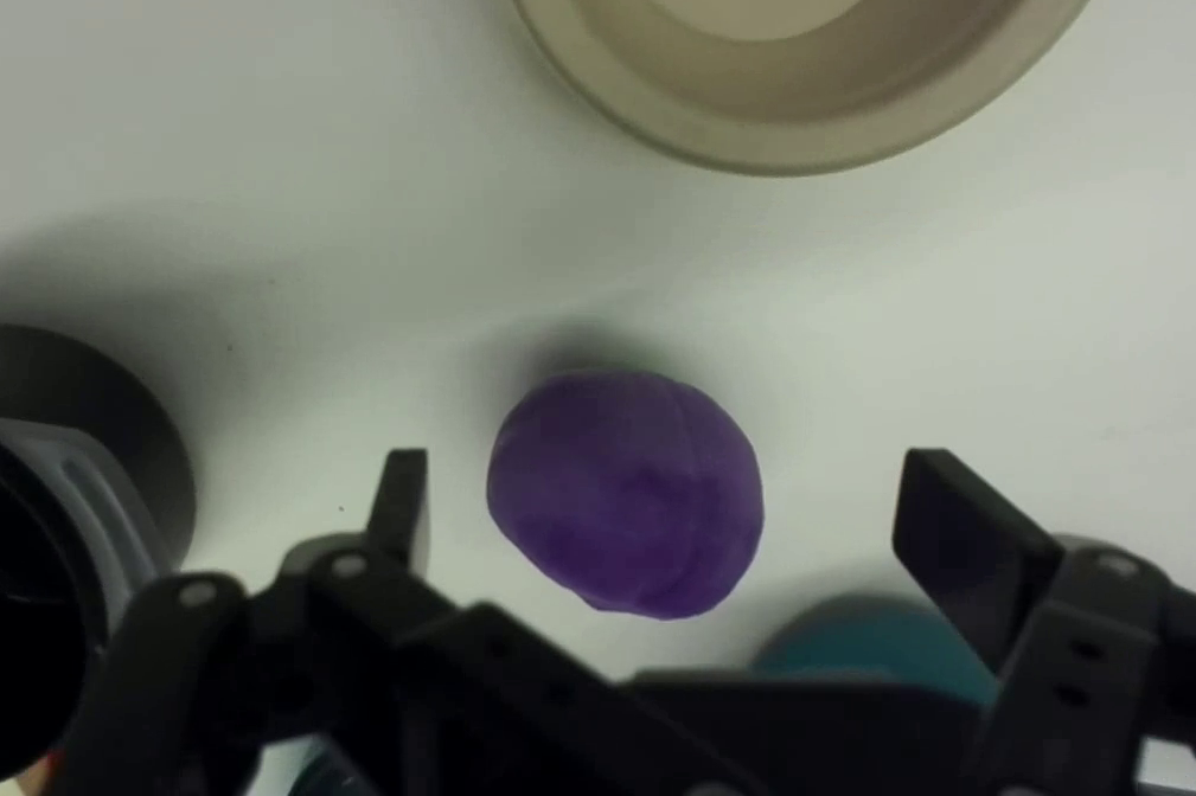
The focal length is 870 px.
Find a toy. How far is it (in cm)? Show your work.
Location: (626, 493)
Edges: (489, 469), (763, 513)
Apparent size = sqrt((763 - 489)**2 + (513 - 469)**2) = 278 px
Real size ~ 7.5 cm
Depth = focal length * real size / apparent size = 870 * 7.5 / 278 = 23.5 cm
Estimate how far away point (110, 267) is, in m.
0.272
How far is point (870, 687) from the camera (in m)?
0.095
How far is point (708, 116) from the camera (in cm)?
21.9
